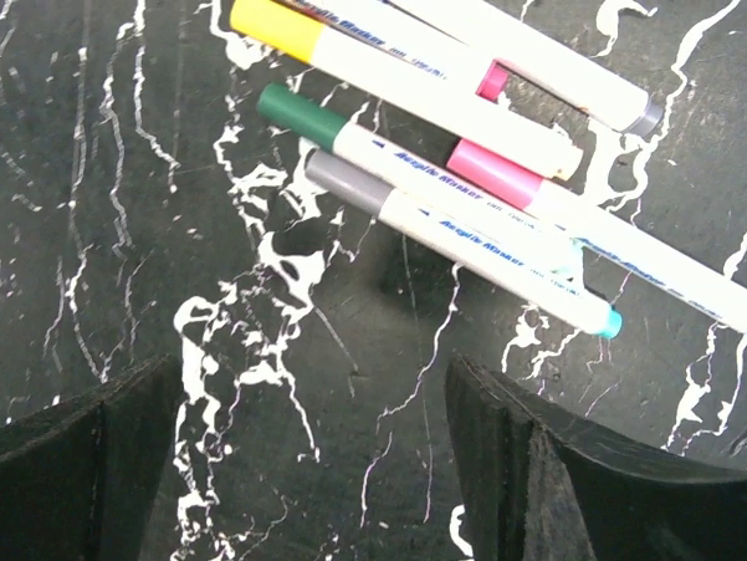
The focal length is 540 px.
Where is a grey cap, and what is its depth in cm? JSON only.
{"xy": [364, 192], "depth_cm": 18.7}
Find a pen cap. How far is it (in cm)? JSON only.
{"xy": [295, 112], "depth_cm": 18.3}
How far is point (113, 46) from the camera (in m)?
0.198
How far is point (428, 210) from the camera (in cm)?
18.7
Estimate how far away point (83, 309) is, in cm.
24.0
